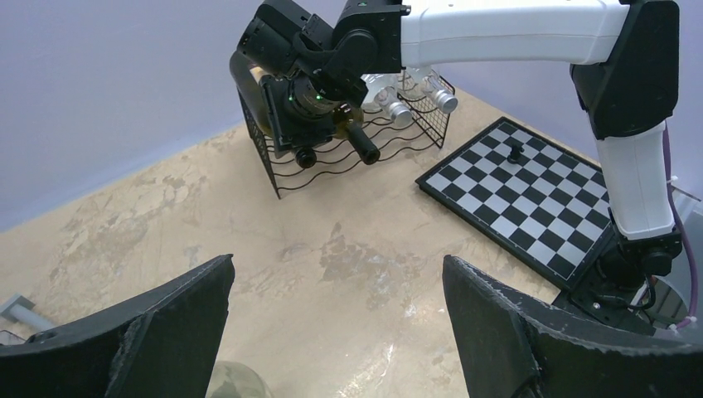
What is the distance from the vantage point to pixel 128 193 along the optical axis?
0.670m

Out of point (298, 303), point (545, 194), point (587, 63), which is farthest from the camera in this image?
point (545, 194)

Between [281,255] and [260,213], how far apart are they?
0.102m

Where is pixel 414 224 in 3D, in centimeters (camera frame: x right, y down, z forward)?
(10.2, 4.0, 64.1)

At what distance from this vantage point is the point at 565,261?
1.884 feet

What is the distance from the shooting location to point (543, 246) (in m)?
0.593

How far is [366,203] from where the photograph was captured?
66.9cm

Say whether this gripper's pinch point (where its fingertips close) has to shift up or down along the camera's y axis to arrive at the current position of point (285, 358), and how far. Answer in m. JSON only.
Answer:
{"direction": "down", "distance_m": 0.190}

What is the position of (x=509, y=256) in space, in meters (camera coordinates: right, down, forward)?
(0.258, 0.092, 0.602)

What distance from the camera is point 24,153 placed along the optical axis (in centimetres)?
59.5

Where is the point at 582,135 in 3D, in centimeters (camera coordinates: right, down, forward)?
(50.2, -14.8, 78.7)

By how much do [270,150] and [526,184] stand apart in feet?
1.692

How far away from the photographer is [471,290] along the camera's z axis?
11.3 centimetres

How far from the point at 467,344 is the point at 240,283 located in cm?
49.8

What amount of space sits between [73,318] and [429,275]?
1.758 ft

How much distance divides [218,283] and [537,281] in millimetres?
570

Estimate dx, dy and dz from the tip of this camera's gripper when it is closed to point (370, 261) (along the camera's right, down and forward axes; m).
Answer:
(0.030, 0.074, 0.442)

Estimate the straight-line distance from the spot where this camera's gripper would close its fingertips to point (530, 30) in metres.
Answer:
0.278

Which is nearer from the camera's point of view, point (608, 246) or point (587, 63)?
point (587, 63)

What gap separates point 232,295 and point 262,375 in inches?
5.14

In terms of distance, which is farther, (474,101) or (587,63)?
(474,101)

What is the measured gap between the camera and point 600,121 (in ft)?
1.128

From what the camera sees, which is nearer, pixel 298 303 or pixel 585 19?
pixel 585 19

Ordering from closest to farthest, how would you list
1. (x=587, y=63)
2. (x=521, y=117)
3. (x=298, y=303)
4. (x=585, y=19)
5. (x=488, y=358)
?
1. (x=488, y=358)
2. (x=585, y=19)
3. (x=587, y=63)
4. (x=298, y=303)
5. (x=521, y=117)

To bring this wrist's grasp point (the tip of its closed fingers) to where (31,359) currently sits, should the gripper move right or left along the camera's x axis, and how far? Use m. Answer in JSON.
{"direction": "left", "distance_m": 0.042}

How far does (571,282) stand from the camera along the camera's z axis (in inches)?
21.67

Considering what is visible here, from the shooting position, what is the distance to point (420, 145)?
2.559 feet
